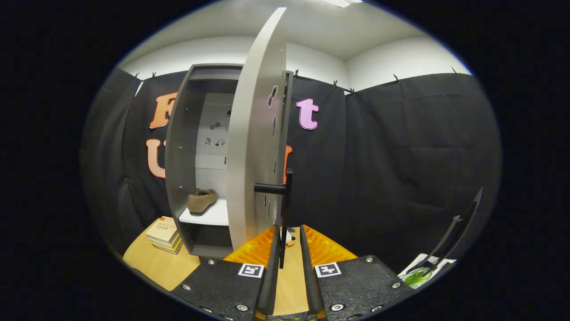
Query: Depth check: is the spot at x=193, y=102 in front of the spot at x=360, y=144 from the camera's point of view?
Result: yes
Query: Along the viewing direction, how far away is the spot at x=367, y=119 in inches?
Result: 37.7 inches
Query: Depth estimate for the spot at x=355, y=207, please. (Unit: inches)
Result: 39.0 inches
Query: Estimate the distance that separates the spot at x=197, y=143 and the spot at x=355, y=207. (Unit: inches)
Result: 44.8 inches
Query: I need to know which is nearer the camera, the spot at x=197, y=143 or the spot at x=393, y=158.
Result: the spot at x=197, y=143
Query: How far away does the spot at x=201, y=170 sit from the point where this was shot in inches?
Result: 24.0 inches
